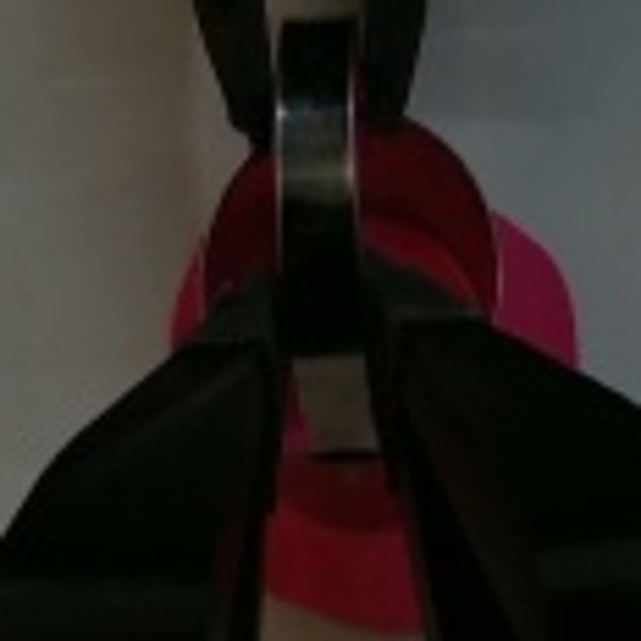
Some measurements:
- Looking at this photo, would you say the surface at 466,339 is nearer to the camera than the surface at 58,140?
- Yes
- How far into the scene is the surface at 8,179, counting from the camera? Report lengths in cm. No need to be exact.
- 23 centimeters
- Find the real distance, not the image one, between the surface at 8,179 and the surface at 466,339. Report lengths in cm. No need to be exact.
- 16 centimeters
